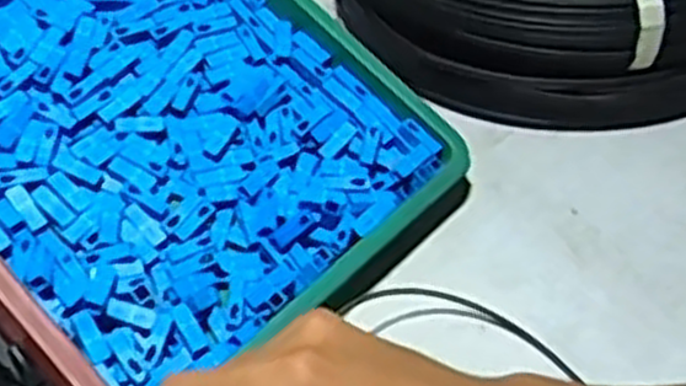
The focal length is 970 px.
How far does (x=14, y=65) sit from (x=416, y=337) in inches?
9.91

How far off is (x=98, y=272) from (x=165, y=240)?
3.7 cm

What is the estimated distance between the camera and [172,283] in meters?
0.480

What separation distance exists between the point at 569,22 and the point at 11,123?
302 millimetres

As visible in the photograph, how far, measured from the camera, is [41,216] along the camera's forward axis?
1.567 feet

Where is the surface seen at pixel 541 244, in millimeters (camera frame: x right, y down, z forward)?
(105, 27, 516)

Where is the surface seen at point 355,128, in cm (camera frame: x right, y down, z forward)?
(0.7, -3.5, 53.0)

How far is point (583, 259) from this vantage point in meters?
0.506

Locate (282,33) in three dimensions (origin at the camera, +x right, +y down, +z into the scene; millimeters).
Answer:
(-35, -92, 555)

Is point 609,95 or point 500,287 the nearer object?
point 500,287

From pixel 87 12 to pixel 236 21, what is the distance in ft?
0.271

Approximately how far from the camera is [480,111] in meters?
0.586

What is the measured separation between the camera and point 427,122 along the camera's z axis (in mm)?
530

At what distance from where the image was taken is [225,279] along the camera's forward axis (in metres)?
0.492

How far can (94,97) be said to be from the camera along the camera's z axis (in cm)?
51.3

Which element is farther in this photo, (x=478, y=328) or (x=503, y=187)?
(x=503, y=187)

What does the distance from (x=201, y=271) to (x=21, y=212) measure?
9.1 centimetres

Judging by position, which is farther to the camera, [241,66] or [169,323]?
[241,66]

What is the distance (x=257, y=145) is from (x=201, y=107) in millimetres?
38

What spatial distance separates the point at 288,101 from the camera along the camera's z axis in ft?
1.767

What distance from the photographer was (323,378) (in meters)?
0.321
